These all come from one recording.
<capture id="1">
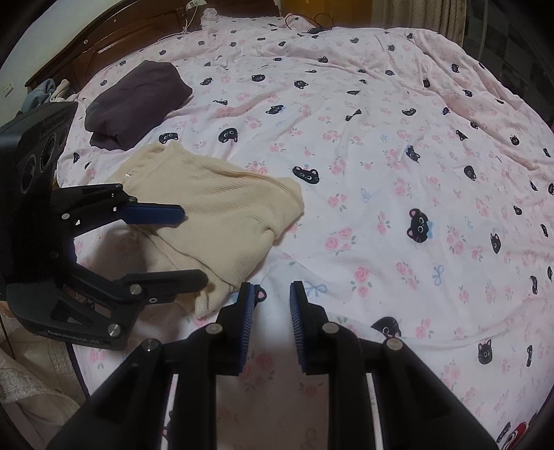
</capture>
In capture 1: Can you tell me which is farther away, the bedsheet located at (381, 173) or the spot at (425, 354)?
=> I'd go with the bedsheet located at (381, 173).
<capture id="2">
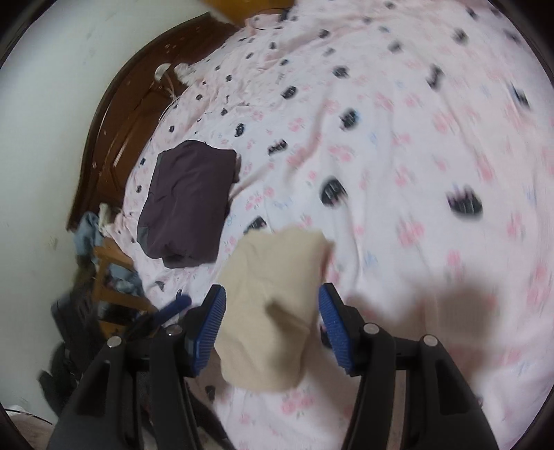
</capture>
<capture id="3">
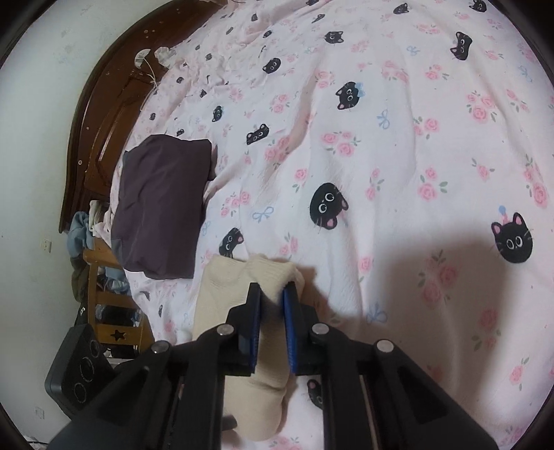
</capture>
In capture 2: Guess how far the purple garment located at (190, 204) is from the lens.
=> The purple garment located at (190, 204) sits about 11.5 inches away.
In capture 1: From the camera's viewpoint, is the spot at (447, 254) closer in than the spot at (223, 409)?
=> No
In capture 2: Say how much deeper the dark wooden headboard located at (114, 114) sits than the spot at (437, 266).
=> Approximately 29.8 inches.
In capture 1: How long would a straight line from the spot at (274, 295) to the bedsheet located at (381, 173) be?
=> I'd say 7.3 inches.
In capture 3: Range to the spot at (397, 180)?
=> The camera is 4.4 inches from the spot at (397, 180).
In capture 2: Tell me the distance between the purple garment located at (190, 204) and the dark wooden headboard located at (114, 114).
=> Somewhere around 47.7 inches.
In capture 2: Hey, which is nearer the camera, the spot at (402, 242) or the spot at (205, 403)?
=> The nearer one is the spot at (402, 242).
